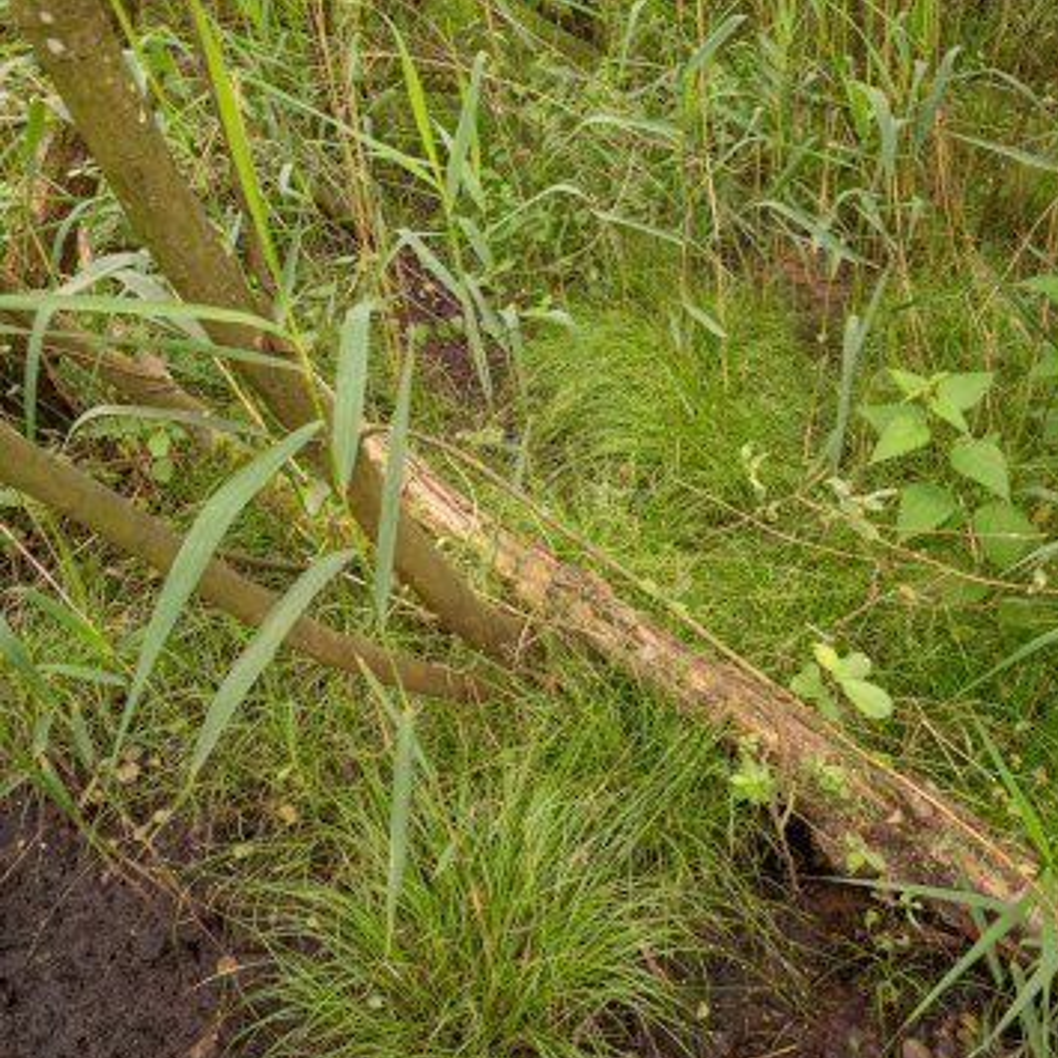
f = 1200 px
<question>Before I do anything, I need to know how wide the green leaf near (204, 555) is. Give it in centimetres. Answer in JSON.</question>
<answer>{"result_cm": 2.5}</answer>
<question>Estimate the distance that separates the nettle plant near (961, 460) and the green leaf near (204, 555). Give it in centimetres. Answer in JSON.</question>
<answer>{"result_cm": 82.6}</answer>
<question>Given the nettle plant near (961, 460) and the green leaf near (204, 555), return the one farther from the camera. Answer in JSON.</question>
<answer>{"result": "nettle plant"}</answer>
